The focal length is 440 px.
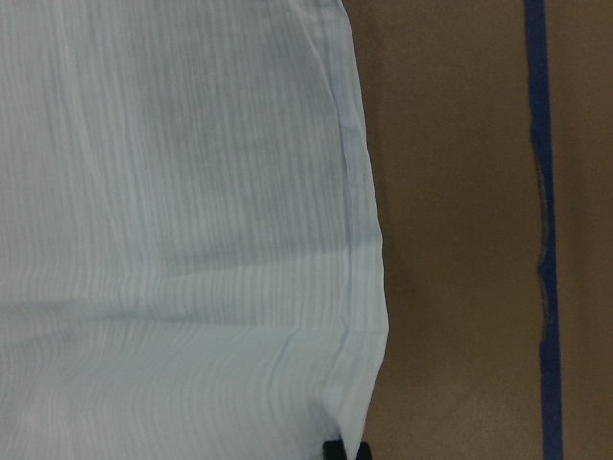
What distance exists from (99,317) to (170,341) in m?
0.047

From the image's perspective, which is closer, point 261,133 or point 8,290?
point 261,133

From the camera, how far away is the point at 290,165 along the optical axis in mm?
237

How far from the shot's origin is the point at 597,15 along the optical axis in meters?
0.213

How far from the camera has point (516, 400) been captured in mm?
231

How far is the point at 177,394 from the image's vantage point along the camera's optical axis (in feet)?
0.736

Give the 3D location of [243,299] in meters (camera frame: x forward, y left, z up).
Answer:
(0.246, 0.035, -0.039)

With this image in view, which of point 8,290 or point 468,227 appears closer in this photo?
point 468,227

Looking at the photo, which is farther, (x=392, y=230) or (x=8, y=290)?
(x=8, y=290)

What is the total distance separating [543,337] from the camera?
22.7 cm

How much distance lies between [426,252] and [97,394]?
197mm

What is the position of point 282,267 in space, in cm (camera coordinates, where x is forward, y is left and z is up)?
(24.3, 1.4, -2.2)

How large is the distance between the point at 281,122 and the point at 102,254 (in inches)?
5.00

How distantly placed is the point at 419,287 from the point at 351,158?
7.7 cm

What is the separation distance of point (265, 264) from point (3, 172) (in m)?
0.167

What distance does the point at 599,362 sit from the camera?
223 mm

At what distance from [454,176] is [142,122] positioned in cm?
17.1

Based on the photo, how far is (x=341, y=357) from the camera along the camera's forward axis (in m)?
0.214

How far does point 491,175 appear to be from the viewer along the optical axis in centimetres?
22.6

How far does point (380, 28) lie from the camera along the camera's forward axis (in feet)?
0.753

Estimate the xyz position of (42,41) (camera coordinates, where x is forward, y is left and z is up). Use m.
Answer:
(0.252, 0.152, 0.107)
